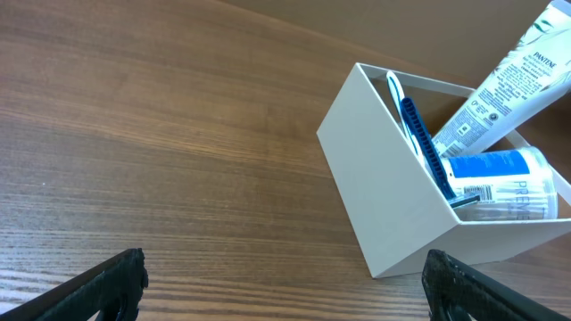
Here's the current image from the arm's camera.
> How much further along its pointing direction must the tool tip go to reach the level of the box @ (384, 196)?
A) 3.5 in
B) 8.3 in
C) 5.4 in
C
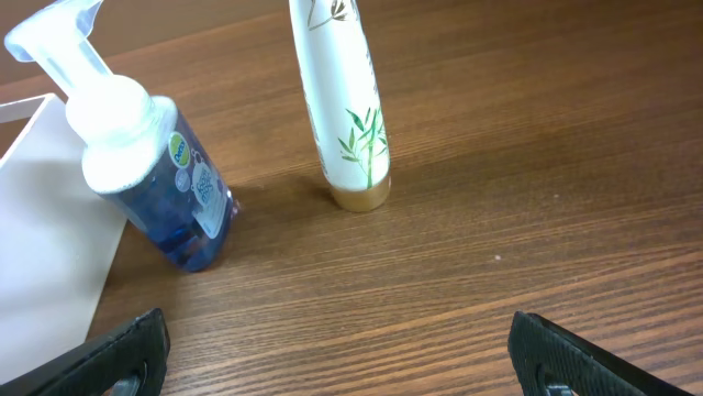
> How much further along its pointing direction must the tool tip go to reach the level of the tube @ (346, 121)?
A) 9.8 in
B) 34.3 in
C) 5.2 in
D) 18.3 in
C
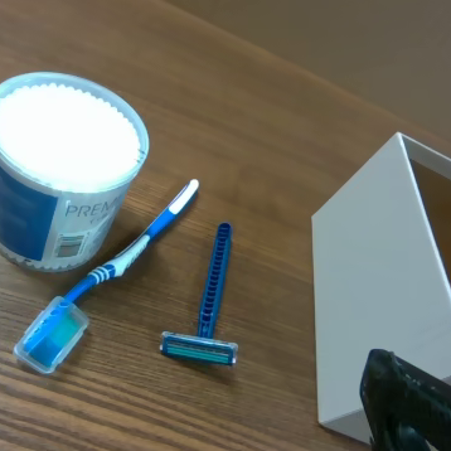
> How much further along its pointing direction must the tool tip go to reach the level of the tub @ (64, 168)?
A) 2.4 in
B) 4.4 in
B
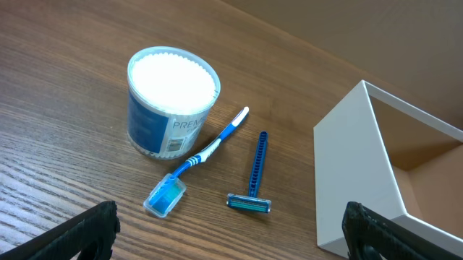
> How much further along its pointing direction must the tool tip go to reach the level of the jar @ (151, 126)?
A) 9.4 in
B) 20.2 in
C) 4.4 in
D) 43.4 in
C
